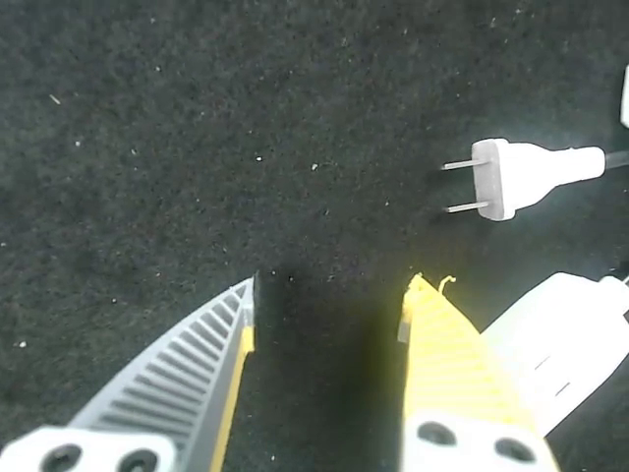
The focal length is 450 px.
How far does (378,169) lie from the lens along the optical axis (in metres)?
0.14

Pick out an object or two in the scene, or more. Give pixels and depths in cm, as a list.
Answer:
- socket [560,339]: 13.4 cm
- plug [510,176]: 13.0 cm

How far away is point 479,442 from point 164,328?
0.10 meters

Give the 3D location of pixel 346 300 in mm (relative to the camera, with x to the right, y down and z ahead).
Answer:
(14, 22, 142)

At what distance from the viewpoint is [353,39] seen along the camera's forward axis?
0.432 feet

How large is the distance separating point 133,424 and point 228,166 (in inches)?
2.99

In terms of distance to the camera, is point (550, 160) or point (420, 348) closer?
point (420, 348)

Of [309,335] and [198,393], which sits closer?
[198,393]

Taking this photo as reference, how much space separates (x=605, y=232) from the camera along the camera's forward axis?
0.15 meters

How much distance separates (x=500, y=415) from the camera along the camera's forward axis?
0.258ft

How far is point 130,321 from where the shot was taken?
0.442 feet

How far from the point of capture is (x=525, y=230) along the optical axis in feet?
0.48

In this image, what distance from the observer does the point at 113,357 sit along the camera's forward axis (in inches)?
5.34

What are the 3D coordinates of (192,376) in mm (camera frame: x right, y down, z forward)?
(-22, 29, 90)

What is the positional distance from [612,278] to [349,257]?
8.5 cm

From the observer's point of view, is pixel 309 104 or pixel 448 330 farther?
pixel 309 104

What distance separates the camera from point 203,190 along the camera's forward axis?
0.13 metres
